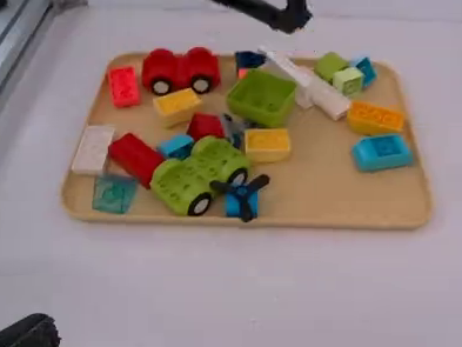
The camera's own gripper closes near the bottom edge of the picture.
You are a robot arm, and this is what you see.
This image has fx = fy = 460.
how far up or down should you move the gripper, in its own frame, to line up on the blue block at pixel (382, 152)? Move the gripper 131 mm down.
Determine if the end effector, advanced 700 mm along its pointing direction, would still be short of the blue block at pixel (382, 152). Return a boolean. false
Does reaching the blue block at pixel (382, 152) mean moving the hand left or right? The blue block at pixel (382, 152)? right.
